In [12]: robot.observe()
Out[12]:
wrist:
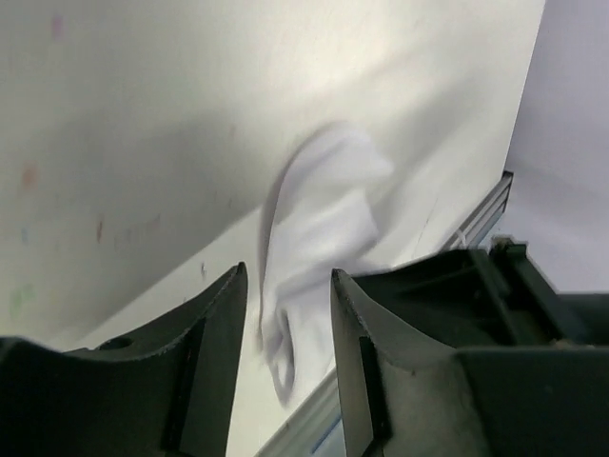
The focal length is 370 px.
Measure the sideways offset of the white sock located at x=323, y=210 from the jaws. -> 1.7 cm right.
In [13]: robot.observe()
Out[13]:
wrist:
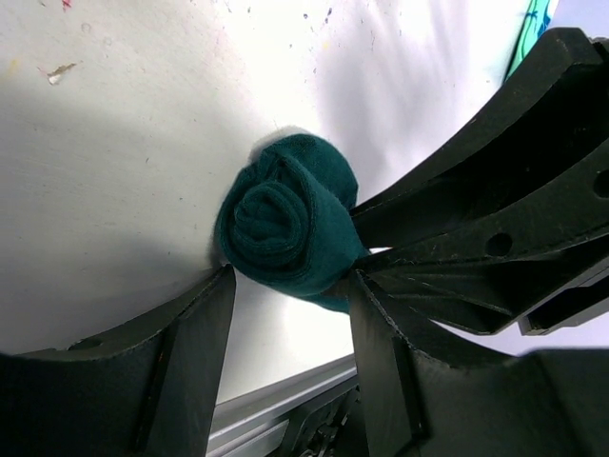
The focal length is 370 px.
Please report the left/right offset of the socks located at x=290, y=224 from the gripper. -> 0.2 cm right.
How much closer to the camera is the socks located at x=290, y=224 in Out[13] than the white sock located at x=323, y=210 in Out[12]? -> 9.5 cm.
